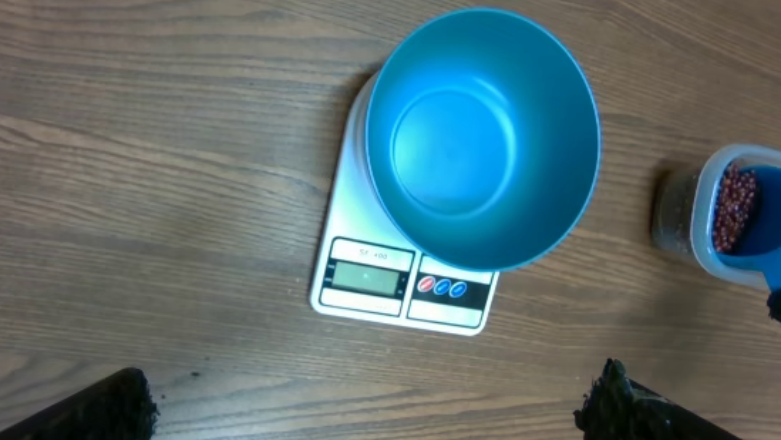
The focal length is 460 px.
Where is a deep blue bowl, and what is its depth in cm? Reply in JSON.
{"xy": [484, 120], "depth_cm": 36.7}
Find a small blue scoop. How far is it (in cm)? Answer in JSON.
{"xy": [778, 241], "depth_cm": 38.7}
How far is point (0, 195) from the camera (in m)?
0.309
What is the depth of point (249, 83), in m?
0.350
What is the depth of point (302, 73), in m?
0.360
